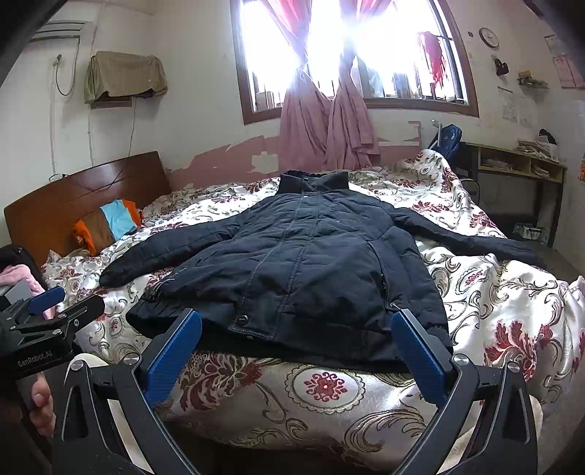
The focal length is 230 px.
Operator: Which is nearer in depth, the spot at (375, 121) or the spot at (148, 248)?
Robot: spot at (148, 248)
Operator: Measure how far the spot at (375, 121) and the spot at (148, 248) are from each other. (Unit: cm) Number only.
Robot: 147.5
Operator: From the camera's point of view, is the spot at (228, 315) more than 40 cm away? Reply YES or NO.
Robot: NO
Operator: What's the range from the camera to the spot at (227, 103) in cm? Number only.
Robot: 141.4
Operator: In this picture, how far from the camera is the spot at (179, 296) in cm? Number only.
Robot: 28.5
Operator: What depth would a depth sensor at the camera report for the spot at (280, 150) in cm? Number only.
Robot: 148.4
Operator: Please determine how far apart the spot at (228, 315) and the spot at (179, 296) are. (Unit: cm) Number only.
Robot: 8.2
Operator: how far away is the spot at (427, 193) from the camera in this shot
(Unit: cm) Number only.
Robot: 89.3
